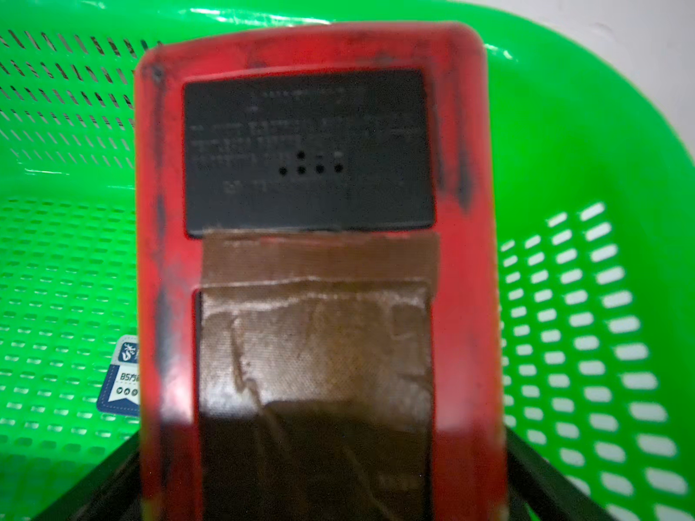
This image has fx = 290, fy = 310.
The side-to-side move that centers the gripper on the green basket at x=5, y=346 is 0.168 m to the left.
Centering the claw on the red multimeter means moving it 0.013 m to the left and 0.086 m up.
Counting only the direction the gripper points, the green basket is ahead of the jaw tips by 0.055 m.
